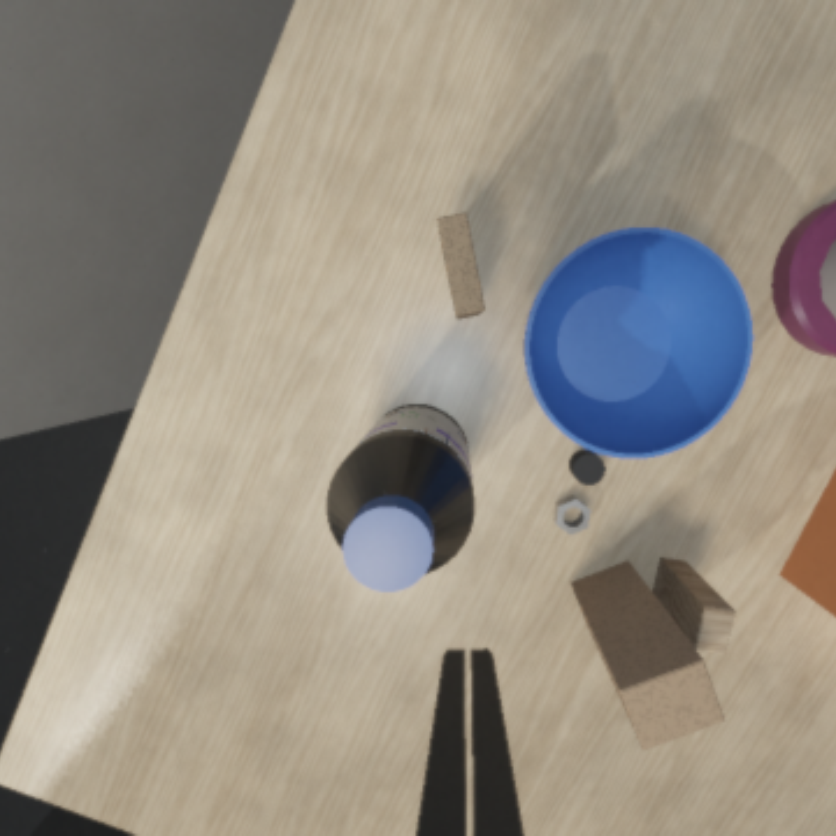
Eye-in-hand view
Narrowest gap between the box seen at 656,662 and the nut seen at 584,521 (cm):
3
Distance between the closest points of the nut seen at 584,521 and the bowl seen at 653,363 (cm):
4
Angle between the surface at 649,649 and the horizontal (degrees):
90
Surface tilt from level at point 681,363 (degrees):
50
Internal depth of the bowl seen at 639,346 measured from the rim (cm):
4
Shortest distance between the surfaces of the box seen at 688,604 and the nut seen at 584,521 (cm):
5
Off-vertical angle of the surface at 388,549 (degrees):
90
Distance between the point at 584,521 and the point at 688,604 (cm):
7
